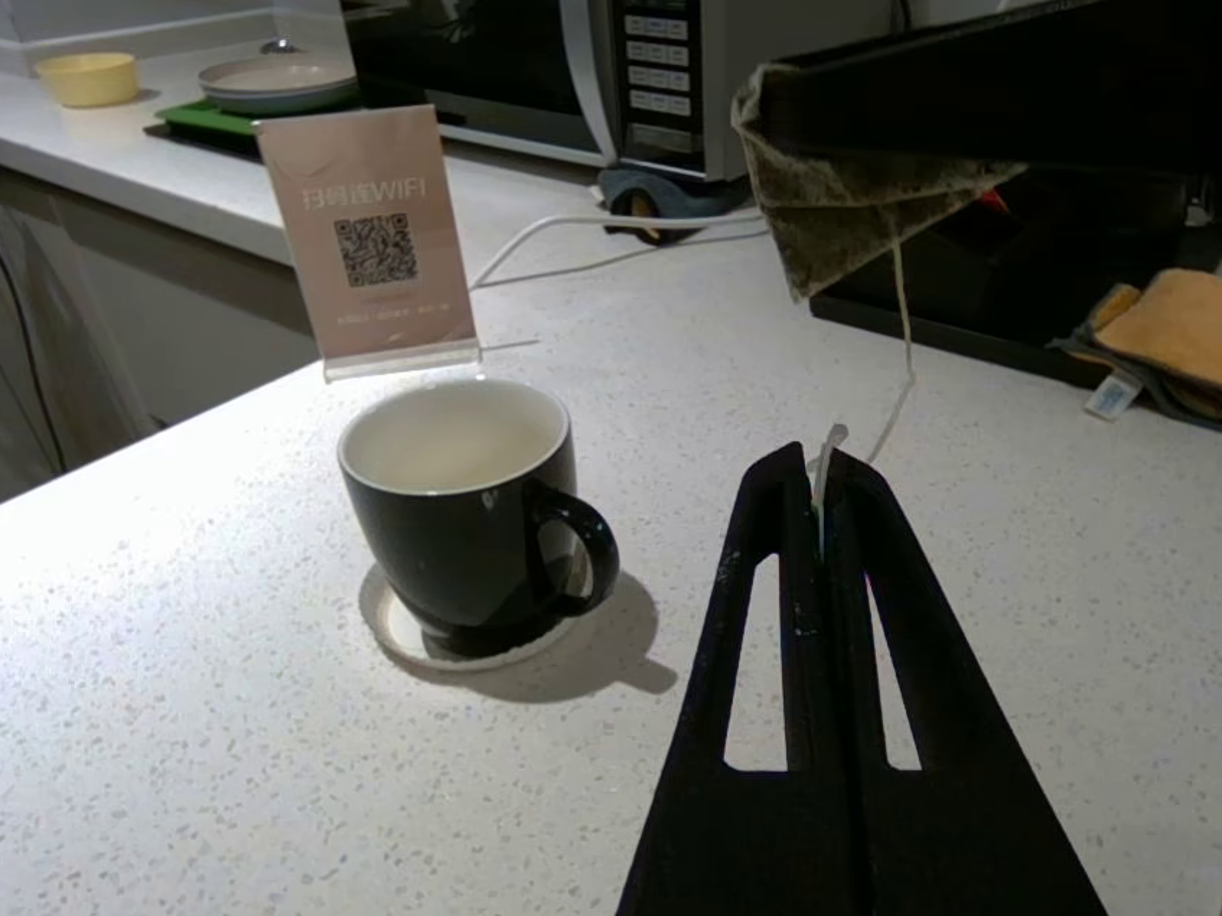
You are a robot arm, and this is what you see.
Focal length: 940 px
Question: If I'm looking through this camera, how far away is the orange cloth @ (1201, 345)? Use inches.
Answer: About 22.4 inches.

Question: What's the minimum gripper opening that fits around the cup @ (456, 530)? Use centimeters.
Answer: 8.4 centimeters

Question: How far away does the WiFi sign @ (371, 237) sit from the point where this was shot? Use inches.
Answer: The WiFi sign @ (371, 237) sits about 22.5 inches away.

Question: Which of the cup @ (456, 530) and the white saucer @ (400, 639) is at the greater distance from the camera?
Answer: The farther one is the white saucer.

